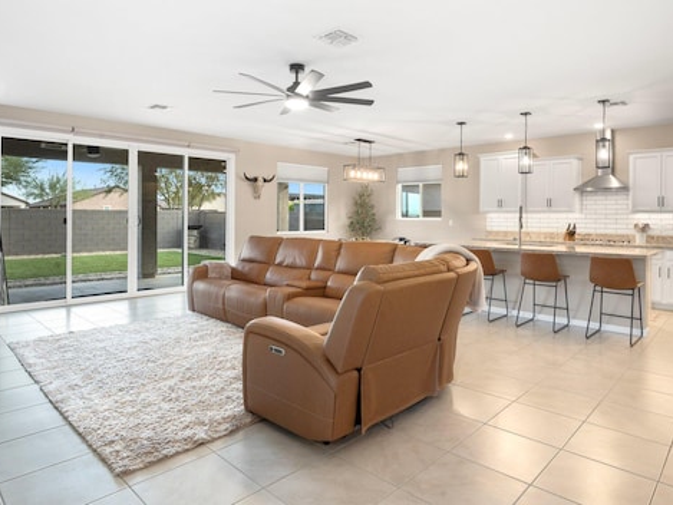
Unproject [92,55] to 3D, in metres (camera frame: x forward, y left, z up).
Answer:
(4.14, 2.17, 1.76)

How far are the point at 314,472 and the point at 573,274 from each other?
14.9 ft

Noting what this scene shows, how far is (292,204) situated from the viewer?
9691 millimetres

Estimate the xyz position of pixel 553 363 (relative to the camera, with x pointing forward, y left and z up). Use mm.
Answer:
(4161, -1931, -991)

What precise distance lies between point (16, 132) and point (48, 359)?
11.9 ft

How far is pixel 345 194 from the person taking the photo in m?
10.5

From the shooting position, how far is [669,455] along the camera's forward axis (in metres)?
2.55

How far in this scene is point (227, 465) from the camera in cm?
239

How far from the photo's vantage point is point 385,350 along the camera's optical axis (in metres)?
2.67

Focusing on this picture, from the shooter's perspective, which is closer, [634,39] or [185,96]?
[634,39]

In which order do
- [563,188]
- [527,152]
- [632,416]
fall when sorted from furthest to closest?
[563,188] → [527,152] → [632,416]

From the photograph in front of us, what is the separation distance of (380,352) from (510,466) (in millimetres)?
876

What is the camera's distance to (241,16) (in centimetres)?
333

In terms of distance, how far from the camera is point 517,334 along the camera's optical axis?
517 centimetres

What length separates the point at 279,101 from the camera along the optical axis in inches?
214

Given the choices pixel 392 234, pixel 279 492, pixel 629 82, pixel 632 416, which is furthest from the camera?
pixel 392 234

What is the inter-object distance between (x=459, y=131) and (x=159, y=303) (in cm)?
533

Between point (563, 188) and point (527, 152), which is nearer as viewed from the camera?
point (527, 152)

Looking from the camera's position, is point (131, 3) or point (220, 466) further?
point (131, 3)

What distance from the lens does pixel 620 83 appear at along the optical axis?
4.82 meters

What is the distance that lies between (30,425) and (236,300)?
250cm

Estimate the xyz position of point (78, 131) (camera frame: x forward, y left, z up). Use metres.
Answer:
(6.44, 3.58, 1.68)

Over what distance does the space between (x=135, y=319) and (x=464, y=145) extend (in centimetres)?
650
